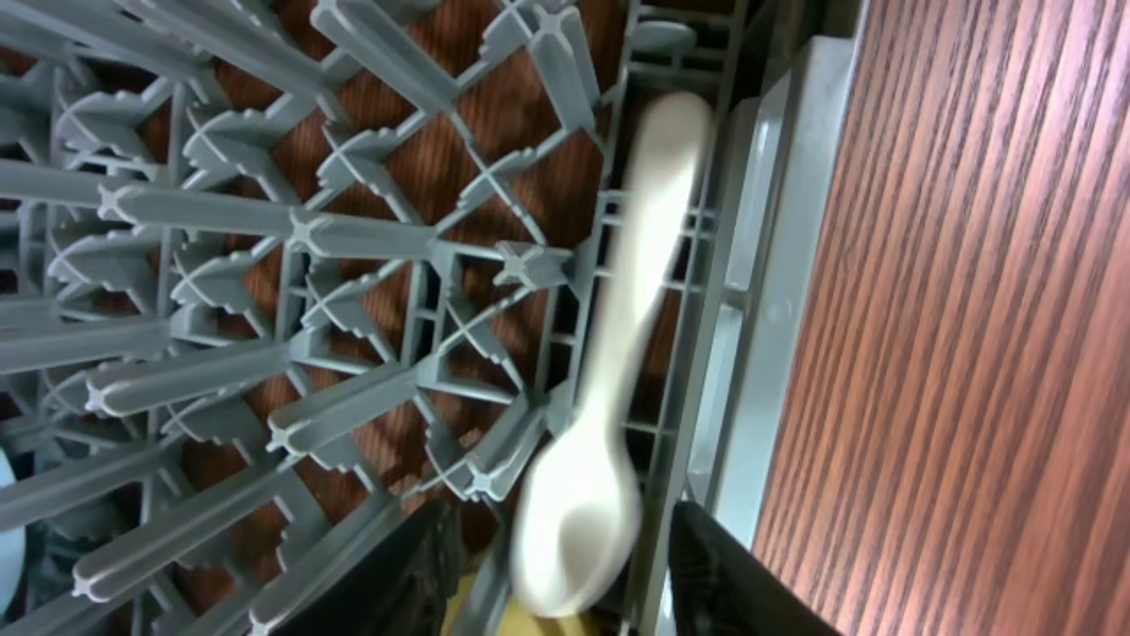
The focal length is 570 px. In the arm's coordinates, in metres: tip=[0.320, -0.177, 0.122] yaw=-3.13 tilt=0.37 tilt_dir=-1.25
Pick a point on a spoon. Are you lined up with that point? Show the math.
Spoon: at (610, 378)
Where the gripper would land: (595, 391)
Offset right in the image ≈ 0.005 m
Offset up in the image ≈ 0.004 m
Image right, in the arm's axes = (cos(yaw), sin(yaw)) = (cos(-3.13), sin(-3.13)) = (-1.000, -0.012)
Image up, in the arm's axes = (-sin(yaw), cos(yaw)) = (0.012, -1.000)
Move = offset right × image right + offset up × image up = 0.005 × (-1.000, -0.012) + 0.004 × (0.012, -1.000) = (-0.005, -0.004) m
New position = tip + move = (0.320, -0.177) + (-0.005, -0.004) = (0.315, -0.181) m
Length of the move = √((-0.005)² + (-0.004)²) = 0.006 m
Lined up (within 0.02 m)? 0.006 < 0.02, so yes
